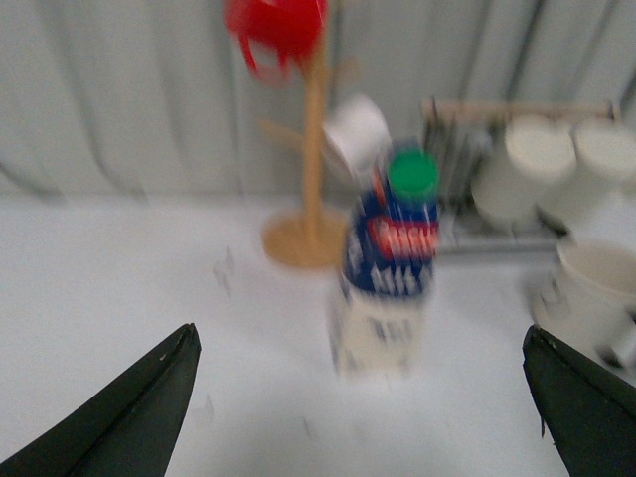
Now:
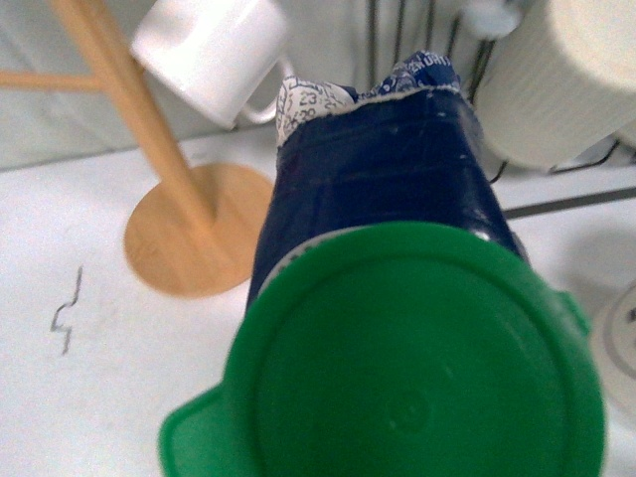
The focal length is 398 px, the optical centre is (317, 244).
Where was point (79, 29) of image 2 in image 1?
[314, 117]
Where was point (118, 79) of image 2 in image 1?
[317, 140]
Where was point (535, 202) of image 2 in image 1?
[505, 250]
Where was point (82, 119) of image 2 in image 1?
[243, 169]
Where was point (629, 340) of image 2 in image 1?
[551, 292]
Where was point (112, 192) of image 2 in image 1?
[245, 215]
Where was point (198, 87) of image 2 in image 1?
[351, 151]
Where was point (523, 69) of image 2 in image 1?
[498, 164]
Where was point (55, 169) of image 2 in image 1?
[203, 199]
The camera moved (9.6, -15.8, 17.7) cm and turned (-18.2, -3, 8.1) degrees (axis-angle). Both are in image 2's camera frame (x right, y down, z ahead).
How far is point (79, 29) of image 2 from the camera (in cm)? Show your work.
In image 1: (314, 117)
Lens distortion: small
Without the rotation = (314, 117) rotated by (18.2, 3, -8.1) degrees = (305, -43)
Shift in x = 305 − 79 = 226 px
Pixels from centre = 305 − 317 = -12 px
Depth = (focal length × move right − pixels from centre × move ahead) / shift = (398 × 9.6 − (-12) × 17.7) / 226 = (3820.8 − (-212.4)) / 226 = 4033.2 / 226 = 17.8 cm
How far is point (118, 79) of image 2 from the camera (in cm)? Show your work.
In image 1: (317, 140)
Lens distortion: small
Without the rotation = (317, 140) rotated by (18.2, 3, -8.1) degrees = (313, -13)
Shift in x = 313 − 118 = 195 px
Pixels from centre = 313 − 317 = -4 px
Depth = (focal length × move right − pixels from centre × move ahead) / shift = (398 × 9.6 − (-4) × 17.7) / 195 = (3820.8 − (-70.8)) / 195 = 3891.6 / 195 = 20.0 cm
